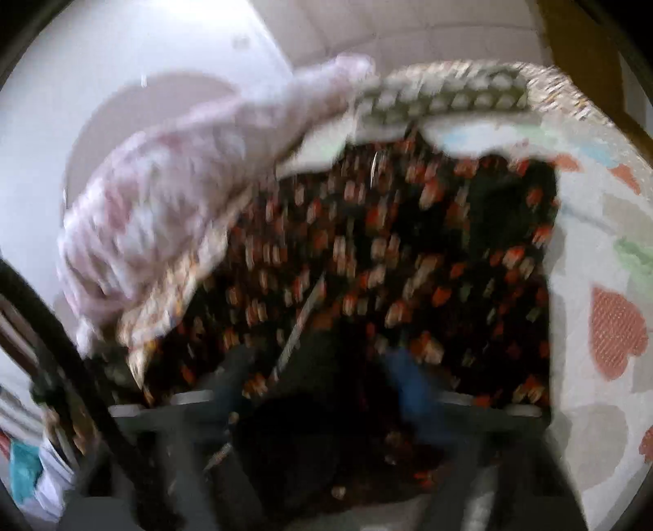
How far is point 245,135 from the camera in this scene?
1.635 feet

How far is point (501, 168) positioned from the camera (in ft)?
0.637

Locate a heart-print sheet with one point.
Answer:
(612, 326)

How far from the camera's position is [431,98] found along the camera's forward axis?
0.378 meters

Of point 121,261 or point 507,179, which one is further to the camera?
point 121,261

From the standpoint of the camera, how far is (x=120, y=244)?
0.447m

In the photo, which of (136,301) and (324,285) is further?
(136,301)

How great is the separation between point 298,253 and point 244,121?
16.27 inches

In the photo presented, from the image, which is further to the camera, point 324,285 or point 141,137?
point 141,137

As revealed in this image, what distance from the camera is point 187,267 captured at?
1.648 ft

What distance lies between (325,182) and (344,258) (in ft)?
0.549

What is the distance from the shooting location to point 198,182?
1.588 feet

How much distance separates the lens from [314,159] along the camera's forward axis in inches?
20.99

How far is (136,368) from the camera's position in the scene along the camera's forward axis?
361 millimetres

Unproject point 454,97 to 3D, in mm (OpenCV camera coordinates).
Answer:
(269, -373, 357)

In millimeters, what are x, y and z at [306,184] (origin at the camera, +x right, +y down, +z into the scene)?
(-25, -154, 380)

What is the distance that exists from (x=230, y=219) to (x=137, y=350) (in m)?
0.357

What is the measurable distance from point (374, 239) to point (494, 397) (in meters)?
0.180
